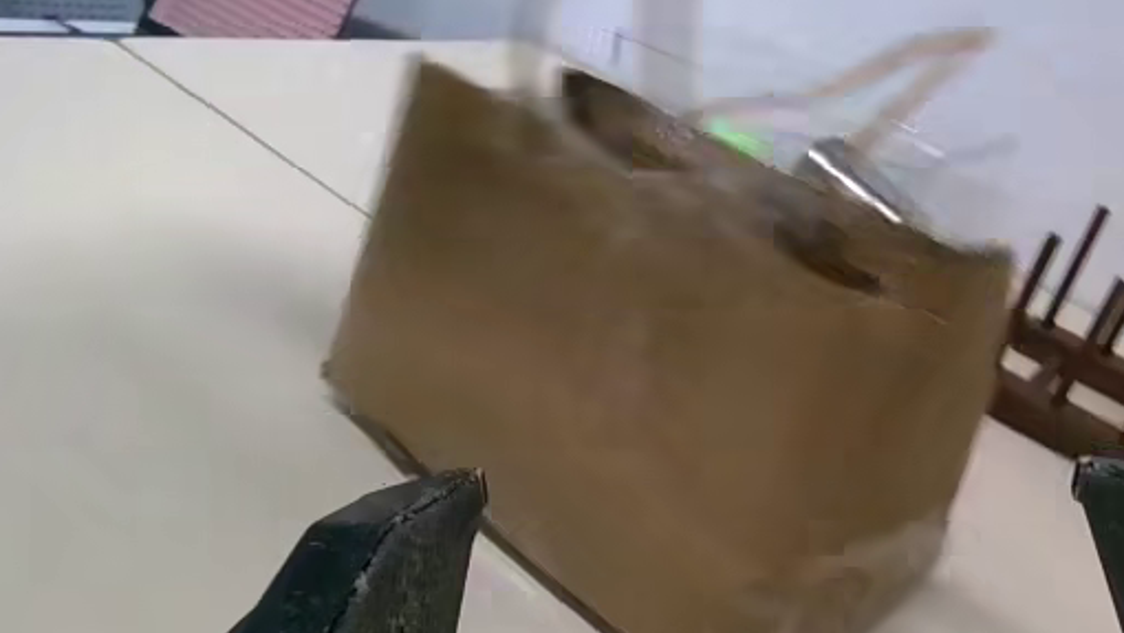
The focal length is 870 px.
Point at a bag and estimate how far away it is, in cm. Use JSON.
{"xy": [715, 380], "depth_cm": 23.3}
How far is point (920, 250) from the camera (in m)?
0.231
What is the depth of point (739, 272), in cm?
22.7
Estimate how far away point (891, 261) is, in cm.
23.1
